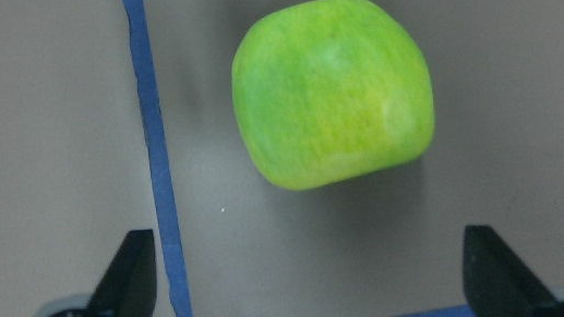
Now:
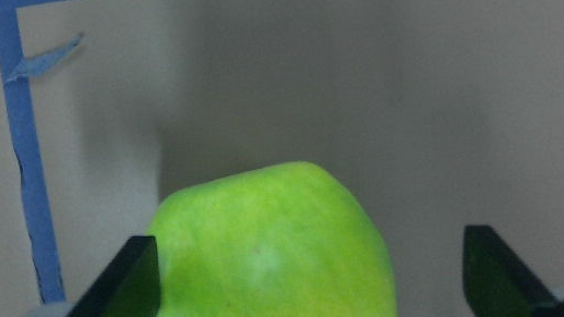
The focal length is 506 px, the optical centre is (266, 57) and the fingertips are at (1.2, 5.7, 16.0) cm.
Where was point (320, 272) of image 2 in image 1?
[379, 52]
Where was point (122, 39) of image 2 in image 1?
out of view
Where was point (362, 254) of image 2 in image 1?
[408, 48]
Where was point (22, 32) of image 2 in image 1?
out of view
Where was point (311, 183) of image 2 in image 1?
[367, 4]
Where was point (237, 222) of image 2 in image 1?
[316, 21]
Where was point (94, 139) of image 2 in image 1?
out of view
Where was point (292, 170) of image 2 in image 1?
out of view
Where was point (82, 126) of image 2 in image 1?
out of view
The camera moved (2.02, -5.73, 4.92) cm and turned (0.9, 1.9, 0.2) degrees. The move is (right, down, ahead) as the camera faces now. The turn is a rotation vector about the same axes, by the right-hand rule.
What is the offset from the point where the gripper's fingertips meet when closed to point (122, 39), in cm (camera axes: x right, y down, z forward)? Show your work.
Same point in image 1: out of view, so can't triangulate
Depth ≈ 19.9 cm
Right of the camera = (x − centre x) × depth / focal length = (122 − 266) × 19.9 / 506 = -5.7 cm
Down from the camera = (y − centre y) × depth / focal length = (39 − 57) × 19.9 / 506 = -0.7 cm
Offset = (right, down, depth) − fingertips = (-5.7, -0.7, 19.9) − (1.2, 5.7, 16.0) = (-6.9, -6.4, 3.9) cm
Between the fingers? no
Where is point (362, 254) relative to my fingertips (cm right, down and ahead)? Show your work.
Same point in image 1: (408, 48)
Lens distortion: small
Corrected for the turn = (408, 48) rotated by (-0.9, -1.9, -0.2) degrees = (390, 56)
Disparity in y = 56 − 254 = -198 px
Pixels from centre = 56 − 57 = -1 px
Depth = (focal length × move down − pixels from centre × move ahead) / disparity = (506 × (-5.73) − (-1) × 4.92) / (-198) = (-2899.38 − (-4.92)) / (-198) = -2894.46 / (-198) = 14.6 cm
Right of the camera = (x − centre x) × depth / focal length = (362 − 266) × 14.6 / 506 = 2.8 cm
Down from the camera = (y − centre y) × depth / focal length = (254 − 57) × 14.6 / 506 = 5.7 cm
Offset = (right, down, depth) − fingertips = (2.8, 5.7, 14.6) − (1.2, 5.7, 16.0) = (1.6, 0.0, -1.4) cm
Between the fingers? yes
